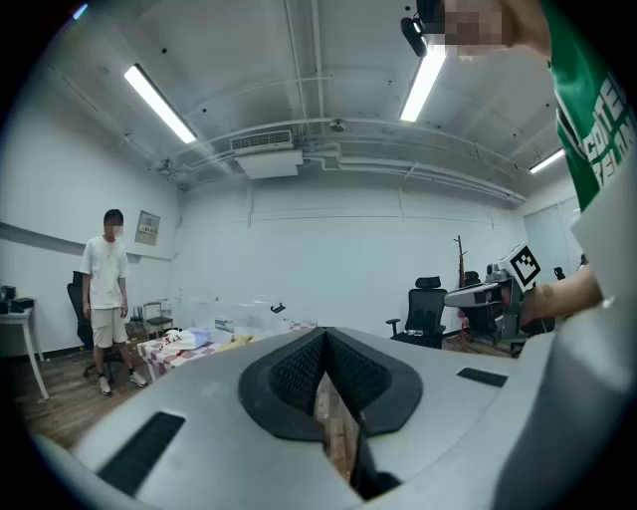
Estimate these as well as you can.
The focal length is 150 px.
* **pixel x=283, y=274 depth value:** 2.26 metres.
* **d(pixel x=413, y=130, pixel x=259, y=186):** 2.90 metres.
* **pixel x=220, y=181 depth value:** 2.53 metres.
* **lens-to-pixel x=363, y=245 distance:** 2.28 metres.
* **camera depth of pixel x=331, y=146:** 1.90 metres.
* **pixel x=259, y=186/pixel x=428, y=332 closer to camera:** Pixel x=428, y=332.
* **pixel x=413, y=130 camera range:** 1.89 metres.
* **true distance pixel x=283, y=274 to pixel x=428, y=332:** 2.12 metres.
